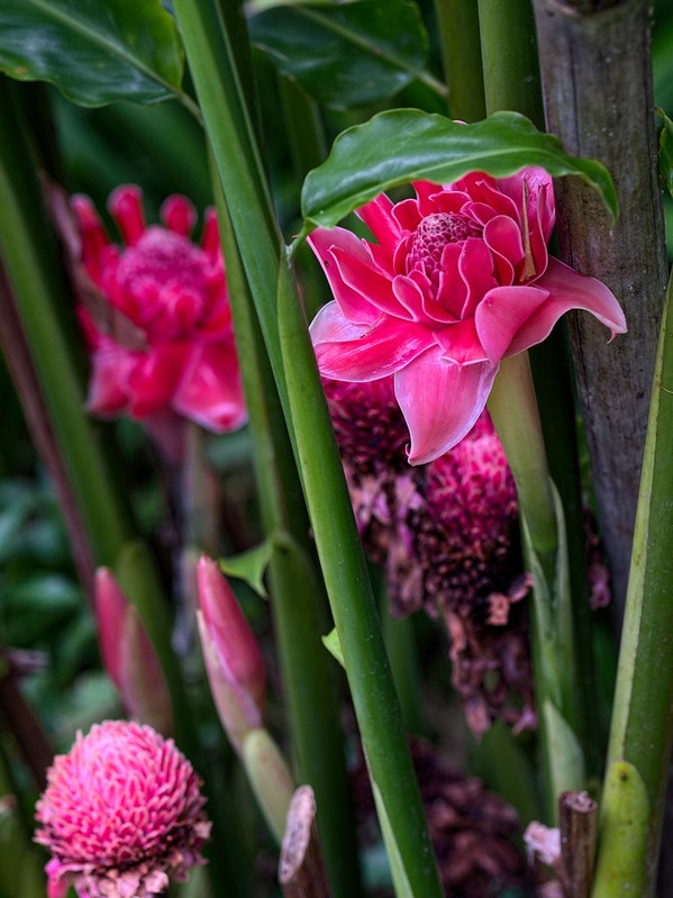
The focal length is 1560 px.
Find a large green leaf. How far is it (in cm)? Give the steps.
Pixel: (432, 159)
Opposite edges: (308, 174), (600, 163)
Size in the image = sqrt((600 - 308)**2 + (174 - 163)**2) = 292 px
Actual size ~ 12.4 cm
Depth = focal length * actual size / size in the image = 1560 * 12.4 / 292 = 66.2 cm
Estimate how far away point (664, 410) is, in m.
0.70
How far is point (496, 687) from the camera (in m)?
0.89
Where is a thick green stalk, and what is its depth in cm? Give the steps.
Pixel: (546, 576)
Opposite edges: (516, 356), (553, 812)
Size in the image = sqrt((553 - 516)**2 + (812 - 356)**2) = 457 px
Actual size ~ 22.7 cm
Depth = focal length * actual size / size in the image = 1560 * 22.7 / 457 = 77.5 cm
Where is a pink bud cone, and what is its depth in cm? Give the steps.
Pixel: (230, 654)
Opposite edges: (208, 558), (239, 751)
Size in the image = sqrt((239 - 208)**2 + (751 - 558)**2) = 195 px
Actual size ~ 10.8 cm
Depth = focal length * actual size / size in the image = 1560 * 10.8 / 195 = 86.4 cm
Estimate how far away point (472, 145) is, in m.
0.65
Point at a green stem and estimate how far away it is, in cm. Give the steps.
Pixel: (316, 445)
Opposite edges: (194, 0), (424, 897)
Size in the image = sqrt((424 - 194)**2 + (897 - 0)**2) = 926 px
Actual size ~ 42.6 cm
Depth = focal length * actual size / size in the image = 1560 * 42.6 / 926 = 71.8 cm
